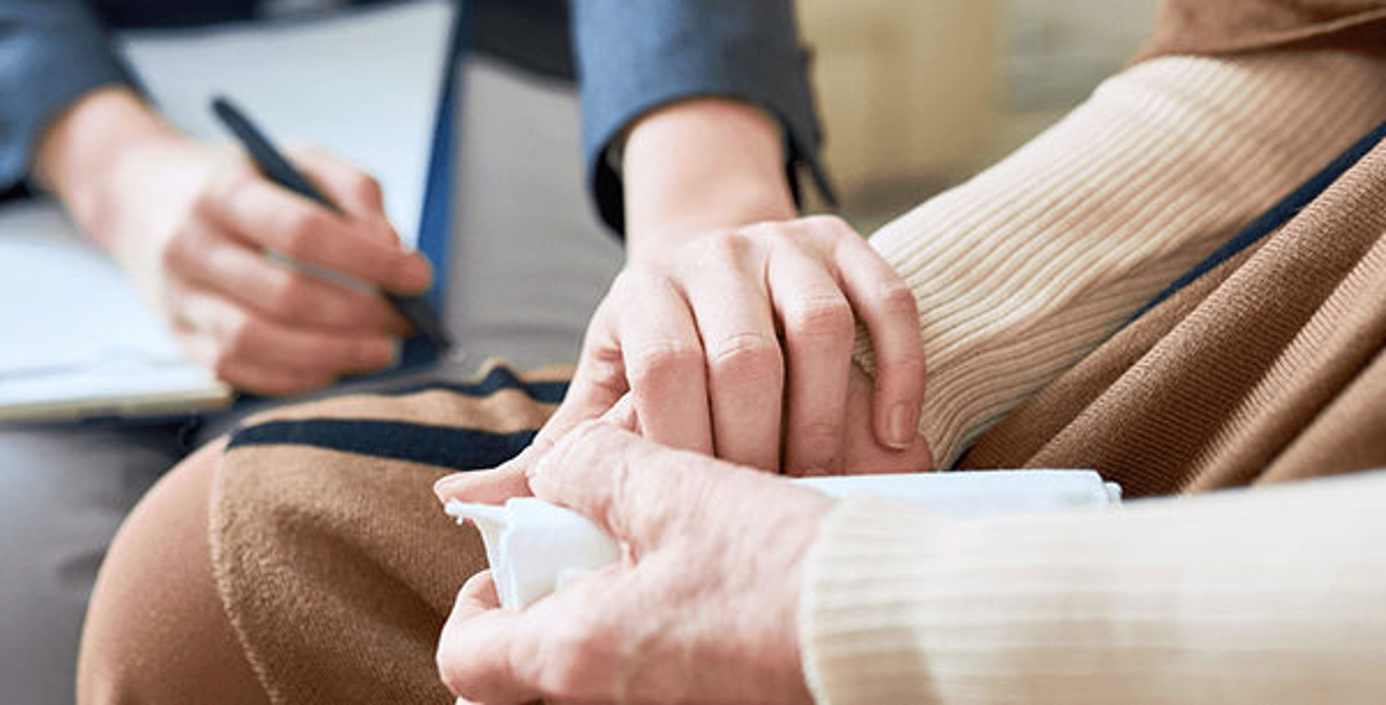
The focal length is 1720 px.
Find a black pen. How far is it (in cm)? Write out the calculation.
Position in the image: (310, 193)
Edges: (213, 98), (449, 345)
Span in pixels = sqrt((449 - 213)^2 + (345 - 98)^2) = 342 px
Physical span ≈ 12.7 cm
Distance from the camera = focal length * physical span / span in pixels = 1720 * 12.7 / 342 = 63.9 cm
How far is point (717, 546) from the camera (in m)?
0.383
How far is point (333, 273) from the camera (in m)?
0.631
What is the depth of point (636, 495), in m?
0.393
